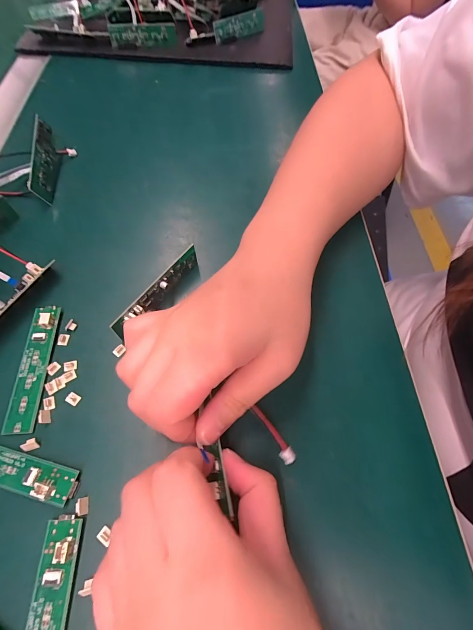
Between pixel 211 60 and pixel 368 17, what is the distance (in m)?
0.627

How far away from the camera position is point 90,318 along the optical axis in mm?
212

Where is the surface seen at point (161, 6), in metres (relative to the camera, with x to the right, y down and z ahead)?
(-0.101, -0.418, 0.399)

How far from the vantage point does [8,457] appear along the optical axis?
165 mm

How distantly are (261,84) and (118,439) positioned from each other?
1.377 ft

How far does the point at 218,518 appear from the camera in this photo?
10.8 centimetres

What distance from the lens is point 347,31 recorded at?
0.710 m

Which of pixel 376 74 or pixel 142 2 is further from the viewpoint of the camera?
pixel 142 2

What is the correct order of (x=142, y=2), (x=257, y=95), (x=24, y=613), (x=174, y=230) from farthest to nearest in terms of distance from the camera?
1. (x=142, y=2)
2. (x=257, y=95)
3. (x=174, y=230)
4. (x=24, y=613)

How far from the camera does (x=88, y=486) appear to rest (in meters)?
0.161

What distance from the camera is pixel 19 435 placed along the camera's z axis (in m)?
0.172

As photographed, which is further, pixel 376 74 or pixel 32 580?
pixel 376 74

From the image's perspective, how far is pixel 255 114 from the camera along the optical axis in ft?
1.134

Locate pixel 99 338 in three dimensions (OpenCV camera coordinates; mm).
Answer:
(-95, 16, 204)

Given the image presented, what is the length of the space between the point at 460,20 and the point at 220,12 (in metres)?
0.395

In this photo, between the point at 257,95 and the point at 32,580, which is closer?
the point at 32,580

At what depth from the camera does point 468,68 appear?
0.180 metres

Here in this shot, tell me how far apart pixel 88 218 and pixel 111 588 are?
26.0 cm

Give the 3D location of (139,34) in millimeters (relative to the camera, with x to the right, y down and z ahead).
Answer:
(-124, -360, 378)

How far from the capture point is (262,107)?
13.79 inches

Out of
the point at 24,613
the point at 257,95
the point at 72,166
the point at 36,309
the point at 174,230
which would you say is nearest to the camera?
the point at 24,613

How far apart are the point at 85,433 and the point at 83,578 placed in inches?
2.67

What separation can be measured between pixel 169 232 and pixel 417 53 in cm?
21.8
